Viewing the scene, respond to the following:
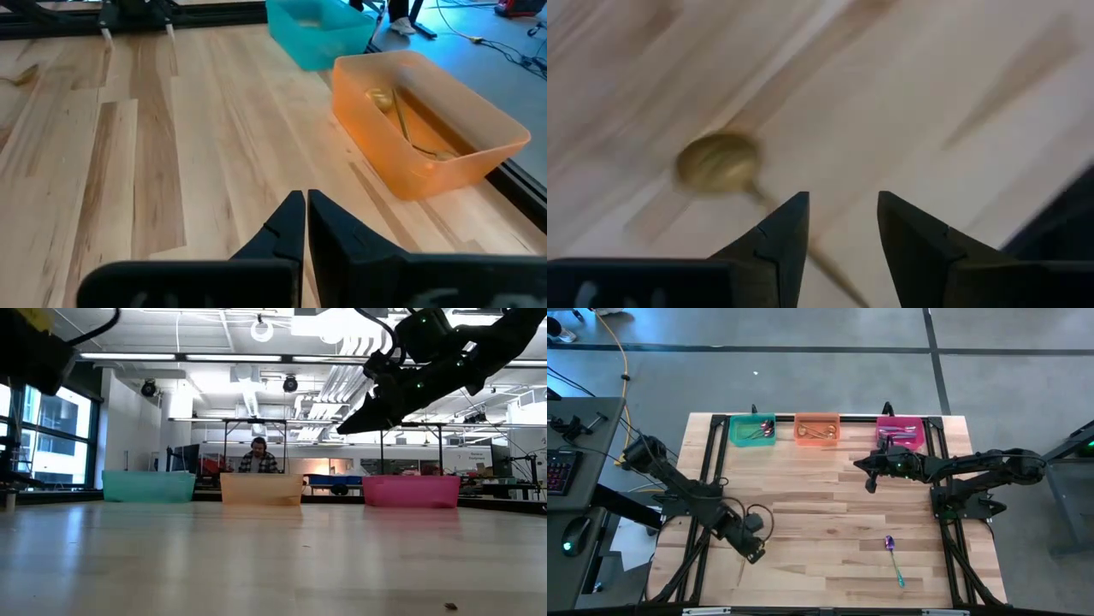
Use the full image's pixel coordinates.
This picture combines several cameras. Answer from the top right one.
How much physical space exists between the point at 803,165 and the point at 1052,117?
18.7cm

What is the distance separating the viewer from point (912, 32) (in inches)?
5.72

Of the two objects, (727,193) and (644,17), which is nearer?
(644,17)

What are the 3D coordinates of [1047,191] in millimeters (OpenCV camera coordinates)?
(186, 29, 227)

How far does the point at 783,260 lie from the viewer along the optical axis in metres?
0.06

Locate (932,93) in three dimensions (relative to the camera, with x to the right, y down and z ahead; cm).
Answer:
(6.5, -3.7, 16.1)

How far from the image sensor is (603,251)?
13.4 centimetres

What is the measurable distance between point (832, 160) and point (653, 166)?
0.291ft

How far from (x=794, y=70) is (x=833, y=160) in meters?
0.05

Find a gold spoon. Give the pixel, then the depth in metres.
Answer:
(718,161), 0.137 metres

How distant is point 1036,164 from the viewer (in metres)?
0.21

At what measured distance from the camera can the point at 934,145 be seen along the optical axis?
0.17 metres

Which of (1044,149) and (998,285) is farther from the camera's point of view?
(1044,149)

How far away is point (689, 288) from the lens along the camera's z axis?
34mm

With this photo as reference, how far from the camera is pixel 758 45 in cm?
12.5

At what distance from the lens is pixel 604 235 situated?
0.13 meters

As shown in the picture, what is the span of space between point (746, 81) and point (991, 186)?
0.19m

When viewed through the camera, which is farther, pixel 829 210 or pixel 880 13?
pixel 829 210
